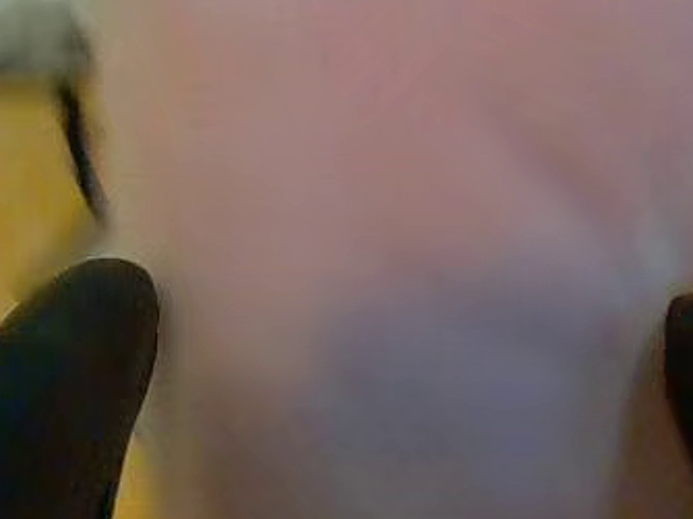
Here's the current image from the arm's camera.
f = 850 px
Q: Quick one: depth of the point at (410, 187)?
A: It's roughly 9.3 centimeters from the lens.
Q: What's the distance from my viewpoint to the point at (224, 313)?
A: Depth: 9.5 centimeters.
Q: How far away from the viewer does the point at (251, 118) sit?
A: Estimated at 9.5 centimeters.
Q: For this image, determine the depth of the point at (609, 23).
A: About 9.4 centimeters from the camera.
Q: Tell me the distance from the viewpoint to the point at (600, 379).
A: It's 9.3 centimeters away.
Q: At what distance from the camera does the point at (435, 315) appear?
A: It's roughly 9.2 centimeters from the lens.
Q: In this picture, how far from the camera is the point at (458, 340)?
A: 9.2 centimeters or so.
